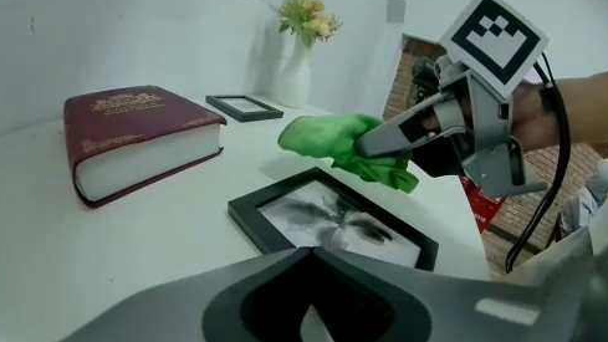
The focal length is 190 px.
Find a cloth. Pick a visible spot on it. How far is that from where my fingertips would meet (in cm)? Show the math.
Where the fingertips would meet: pixel (320, 248), depth ≈ 11.0 cm
Cloth: pixel (337, 143), depth ≈ 18.4 cm
Ahead = object depth − fingertip depth = 18.4 − 11.0 = 7.4 cm
Right of the fingertips ≈ 2.2 cm
Down from the fingertips ≈ -7.2 cm
Distance = √(ahead² + right² + down²) = √(7.4² + 2.2² + (-7.2)²) = 10.6 cm
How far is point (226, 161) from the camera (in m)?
0.210
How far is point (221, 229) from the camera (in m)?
0.129
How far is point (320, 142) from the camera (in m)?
0.178
